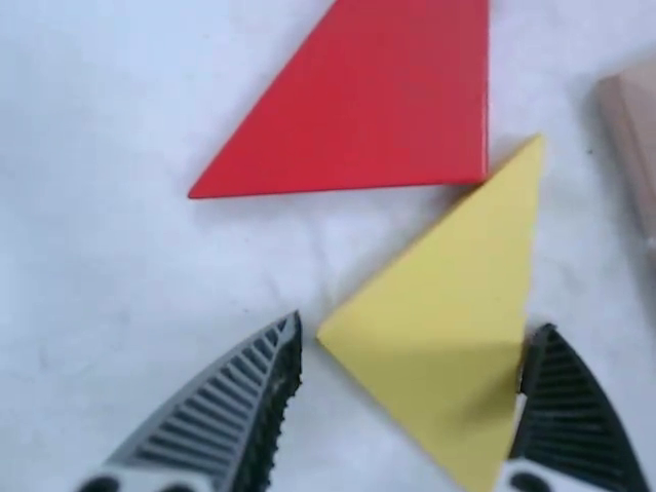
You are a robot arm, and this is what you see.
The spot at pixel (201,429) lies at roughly 8.6 centimeters from the camera.
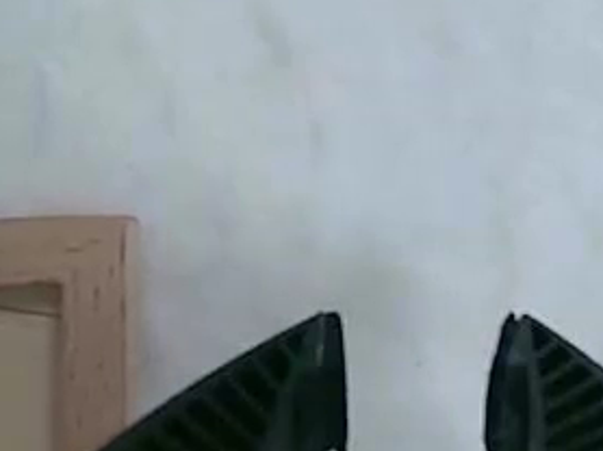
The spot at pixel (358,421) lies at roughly 15.2 centimeters from the camera.
